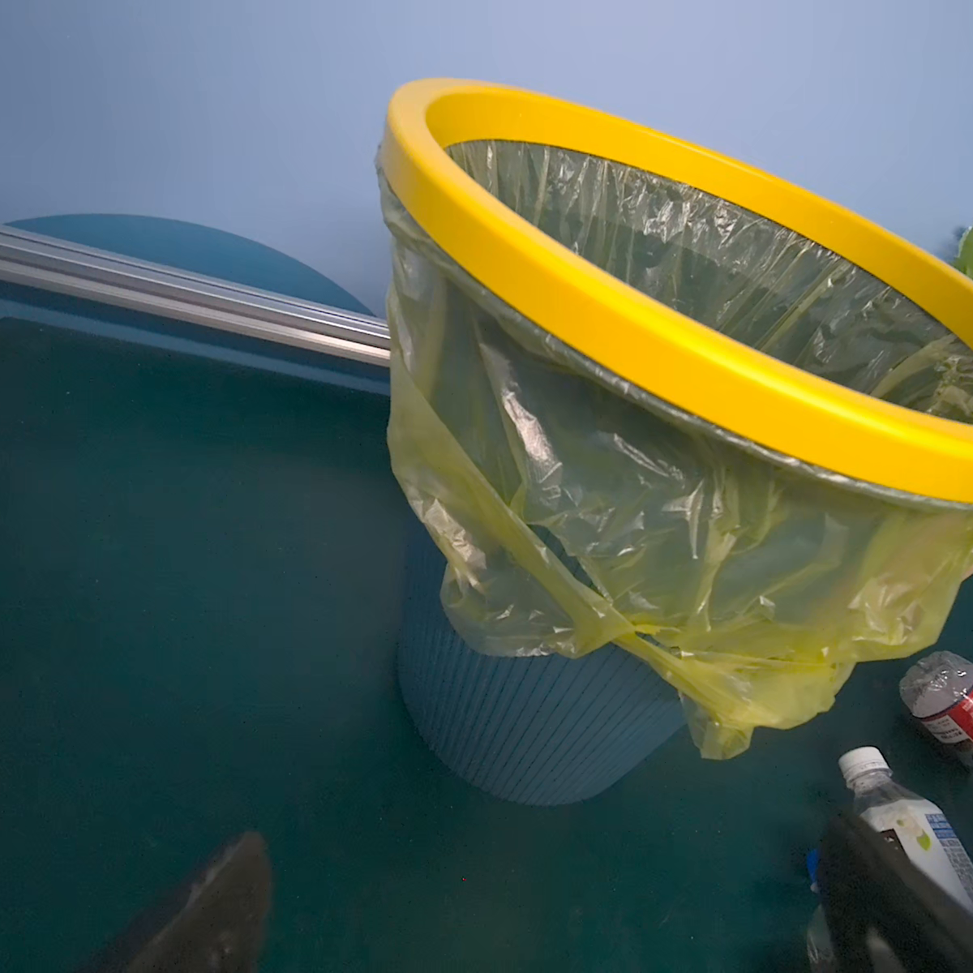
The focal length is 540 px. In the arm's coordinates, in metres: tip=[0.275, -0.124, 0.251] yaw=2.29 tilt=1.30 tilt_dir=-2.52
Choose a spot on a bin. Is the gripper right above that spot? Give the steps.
Bin: at (692, 353)
Where the gripper would land: below the image
Error right in the image ≈ 0.020 m
Error up in the image ≈ 0.077 m
Image right, in the arm's axes = (cos(yaw), sin(yaw)) = (cos(2.29), sin(2.29)) = (-0.659, 0.752)
Image up, in the arm's axes = (-sin(yaw), cos(yaw)) = (-0.752, -0.659)
Move = error right * image right + error up * image up = 0.020 * (-0.659, 0.752) + 0.077 * (-0.752, -0.659) = (-0.071, -0.036) m
Goal = tip + move = (0.275, -0.124) + (-0.071, -0.036) = (0.204, -0.160) m
Length of the move = sqrt((-0.071)^2 + (-0.036)^2) = 0.080 m
Lined up (within 0.02 m)? 0.080 >= 0.02, so no
